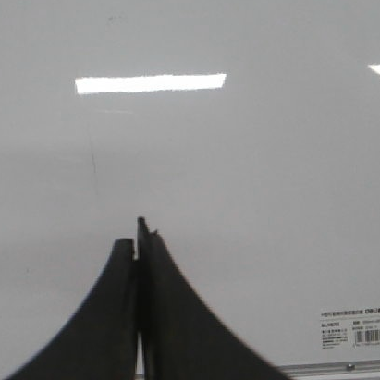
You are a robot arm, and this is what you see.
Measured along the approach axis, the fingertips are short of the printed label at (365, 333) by 16.2 cm.
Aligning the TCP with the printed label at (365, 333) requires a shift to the right.
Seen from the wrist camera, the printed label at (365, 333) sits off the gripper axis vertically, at 16.7 cm down.
